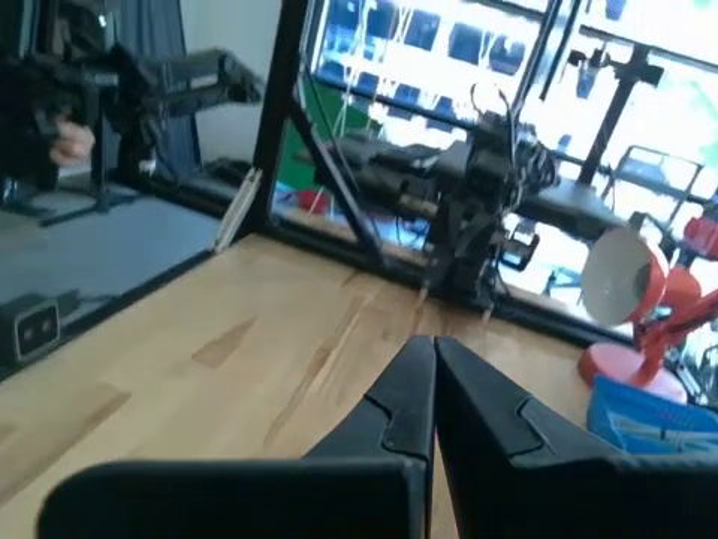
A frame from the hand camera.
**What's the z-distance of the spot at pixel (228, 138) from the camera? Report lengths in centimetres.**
approximately 364.3 centimetres

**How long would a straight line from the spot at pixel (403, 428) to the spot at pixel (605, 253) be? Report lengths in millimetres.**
approximately 648 millimetres

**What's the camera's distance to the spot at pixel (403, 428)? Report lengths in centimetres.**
approximately 6.4 centimetres

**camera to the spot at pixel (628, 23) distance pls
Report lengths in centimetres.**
approximately 312.7 centimetres

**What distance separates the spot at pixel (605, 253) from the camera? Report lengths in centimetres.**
approximately 62.4 centimetres

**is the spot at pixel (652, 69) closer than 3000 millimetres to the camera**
yep

